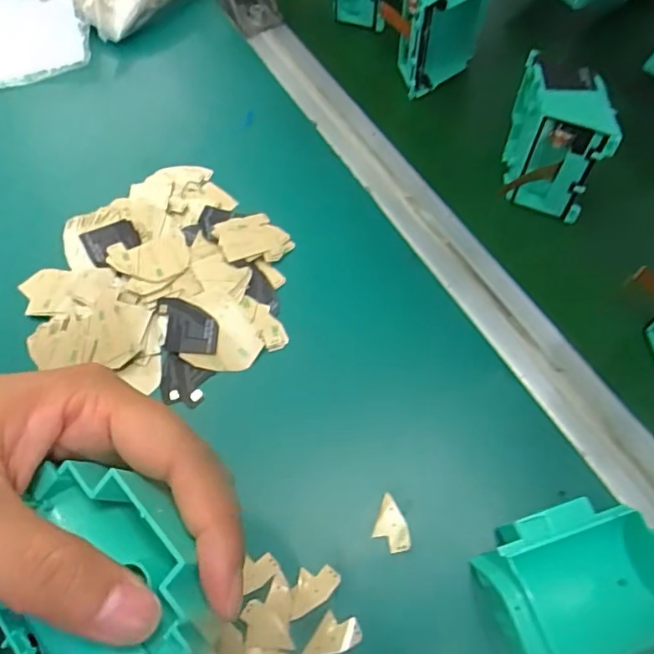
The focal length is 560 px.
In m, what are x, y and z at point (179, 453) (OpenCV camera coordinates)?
(-0.043, 0.037, 0.163)

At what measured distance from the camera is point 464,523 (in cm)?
31.4

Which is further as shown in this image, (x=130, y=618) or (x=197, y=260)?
(x=197, y=260)

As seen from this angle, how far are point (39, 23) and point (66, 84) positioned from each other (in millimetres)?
87

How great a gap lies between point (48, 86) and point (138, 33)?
0.09 meters

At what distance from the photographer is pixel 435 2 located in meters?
0.36

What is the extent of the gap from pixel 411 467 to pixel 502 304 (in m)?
0.11

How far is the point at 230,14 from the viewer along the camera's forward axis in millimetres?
455

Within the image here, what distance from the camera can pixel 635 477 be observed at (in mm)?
275

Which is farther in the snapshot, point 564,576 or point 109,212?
point 109,212

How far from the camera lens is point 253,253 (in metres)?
0.34

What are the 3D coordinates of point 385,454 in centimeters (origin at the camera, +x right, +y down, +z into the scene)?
(3.7, 8.0, 34.9)

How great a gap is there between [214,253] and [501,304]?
0.572 feet

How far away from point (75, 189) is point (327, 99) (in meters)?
0.21

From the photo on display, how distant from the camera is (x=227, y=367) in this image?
309mm

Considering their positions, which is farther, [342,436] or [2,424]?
[342,436]

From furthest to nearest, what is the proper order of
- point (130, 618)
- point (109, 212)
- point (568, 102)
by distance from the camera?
point (109, 212), point (568, 102), point (130, 618)

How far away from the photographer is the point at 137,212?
0.35 m

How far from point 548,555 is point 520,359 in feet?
0.34

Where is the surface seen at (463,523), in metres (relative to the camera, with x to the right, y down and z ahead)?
(0.077, 0.111, 0.314)

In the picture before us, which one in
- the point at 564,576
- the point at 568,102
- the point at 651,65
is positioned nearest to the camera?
the point at 564,576

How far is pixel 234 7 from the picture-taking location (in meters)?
0.45

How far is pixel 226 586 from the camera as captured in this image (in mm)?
151
